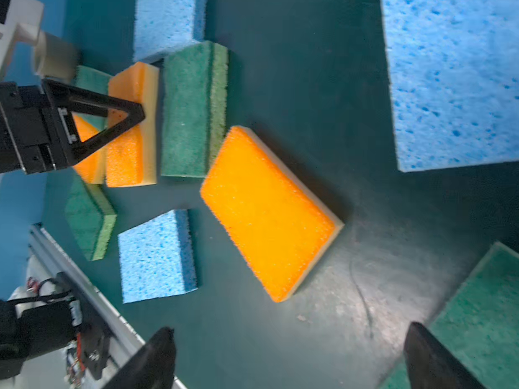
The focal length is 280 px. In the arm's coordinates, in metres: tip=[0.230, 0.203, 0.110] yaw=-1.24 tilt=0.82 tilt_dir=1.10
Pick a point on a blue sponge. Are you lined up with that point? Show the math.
Blue sponge: at (478, 39)
Going straight down, the gripper lands at: (379, 287)
Error right in the picture ≈ 0.056 m
Error up in the picture ≈ 0.124 m
Picture right, in the arm's axes = (cos(yaw), sin(yaw)) = (cos(-1.24), sin(-1.24)) = (0.325, -0.946)
Picture up, in the arm's axes = (-sin(yaw), cos(yaw)) = (0.946, 0.325)
Move = error right × picture right + error up × picture up = 0.056 × (0.325, -0.946) + 0.124 × (0.946, 0.325) = (0.136, -0.013) m
New position = tip + move = (0.230, 0.203) + (0.136, -0.013) = (0.366, 0.190) m
Distance to move = √(0.136² + (-0.013)²) = 0.137 m
Lined up (within 0.02 m)? 0.137 ≥ 0.02, so no
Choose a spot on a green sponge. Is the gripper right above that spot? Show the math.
Green sponge: at (196, 67)
Going straight down, the gripper lands at: (379, 287)
Error right in the picture ≈ -0.152 m
Error up in the picture ≈ 0.165 m
Picture right, in the arm's axes = (cos(yaw), sin(yaw)) = (cos(-1.24), sin(-1.24)) = (0.325, -0.946)
Picture up, in the arm's axes = (-sin(yaw), cos(yaw)) = (0.946, 0.325)
Move = error right × picture right + error up × picture up = -0.152 × (0.325, -0.946) + 0.165 × (0.946, 0.325) = (0.107, 0.197) m
New position = tip + move = (0.230, 0.203) + (0.107, 0.197) = (0.337, 0.400) m
Distance to move = √(0.107² + 0.197²) = 0.224 m
Lined up (within 0.02 m)? 0.224 ≥ 0.02, so no
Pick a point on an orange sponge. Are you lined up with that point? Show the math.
Orange sponge: at (283, 228)
Going straight down, the gripper lands at: (379, 287)
Error right in the picture ≈ -0.060 m
Error up in the picture ≈ 0.033 m
Picture right, in the arm's axes = (cos(yaw), sin(yaw)) = (cos(-1.24), sin(-1.24)) = (0.325, -0.946)
Picture up, in the arm's axes = (-sin(yaw), cos(yaw)) = (0.946, 0.325)
Move = error right × picture right + error up × picture up = -0.060 × (0.325, -0.946) + 0.033 × (0.946, 0.325) = (0.012, 0.067) m
New position = tip + move = (0.230, 0.203) + (0.012, 0.067) = (0.242, 0.270) m
Distance to move = √(0.012² + 0.067²) = 0.068 m
Lined up (within 0.02 m)? 0.068 ≥ 0.02, so no
